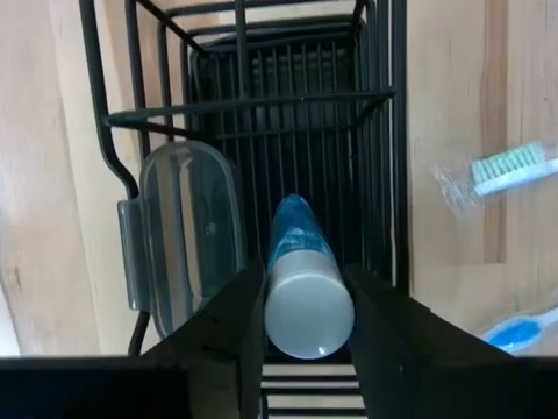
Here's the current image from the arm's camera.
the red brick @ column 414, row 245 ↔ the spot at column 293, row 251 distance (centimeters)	Red brick not visible
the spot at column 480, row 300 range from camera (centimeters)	20.6
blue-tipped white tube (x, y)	column 305, row 291
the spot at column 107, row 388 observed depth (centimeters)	3.5
